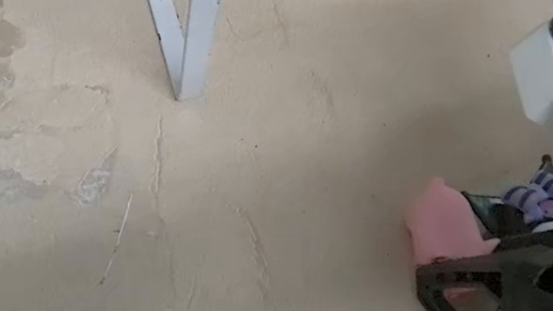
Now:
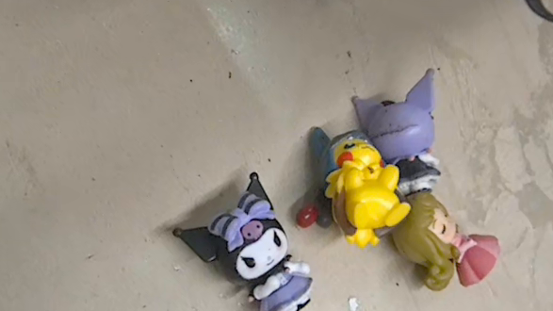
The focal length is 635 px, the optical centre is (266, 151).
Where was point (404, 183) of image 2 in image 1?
out of view
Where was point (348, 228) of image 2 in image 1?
out of view
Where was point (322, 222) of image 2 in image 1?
out of view
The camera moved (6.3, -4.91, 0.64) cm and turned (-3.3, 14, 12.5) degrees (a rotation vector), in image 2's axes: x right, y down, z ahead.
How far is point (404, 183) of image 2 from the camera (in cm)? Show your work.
Match in image 1: out of view, so can't triangulate
Estimated depth ≈ 35.1 cm
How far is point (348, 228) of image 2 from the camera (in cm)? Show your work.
Match in image 1: out of view, so can't triangulate
Estimated depth ≈ 32.2 cm
